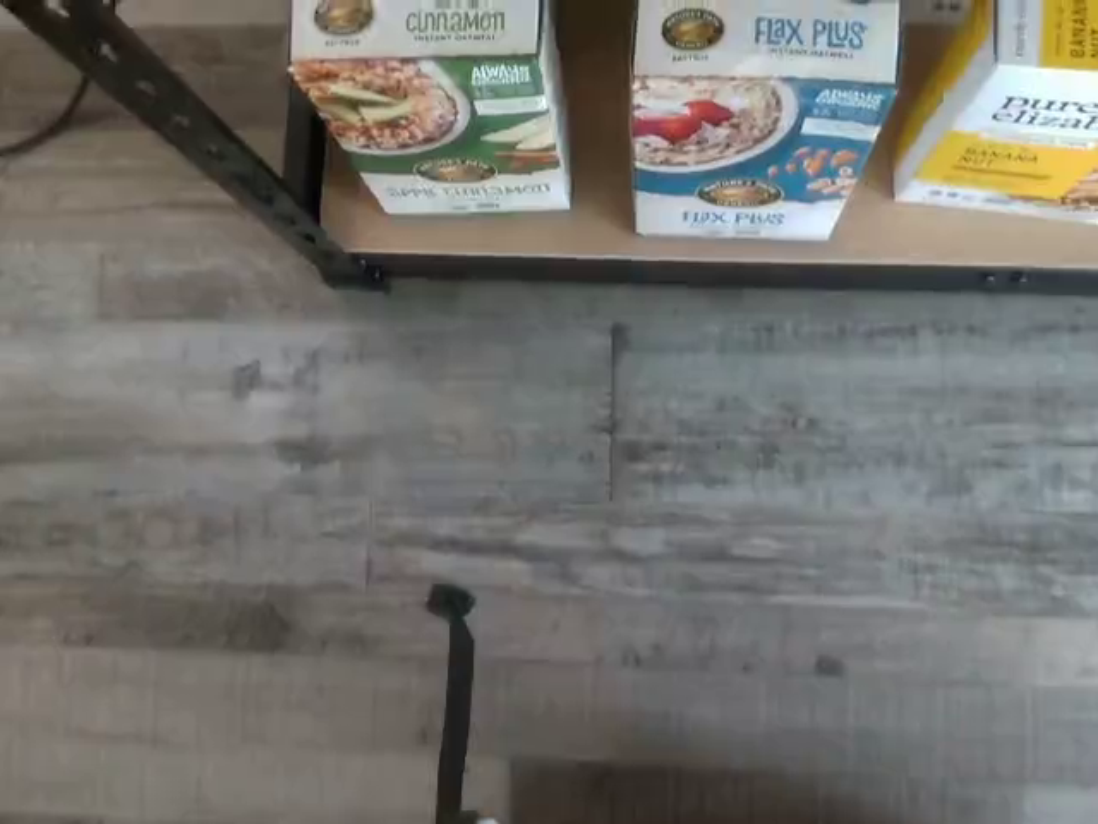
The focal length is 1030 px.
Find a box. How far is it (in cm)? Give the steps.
Location: (764, 98)
Edges: (633, 120), (882, 120)
Size in pixels = 882 - 633 = 249 px
Actual size: about 12.2 cm
Distance from the camera = focal length * actual size / size in pixels = 1030 * 12.2 / 249 = 50.5 cm
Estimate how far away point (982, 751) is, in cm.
71.0
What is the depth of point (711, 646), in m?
0.735
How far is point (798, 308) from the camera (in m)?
0.756
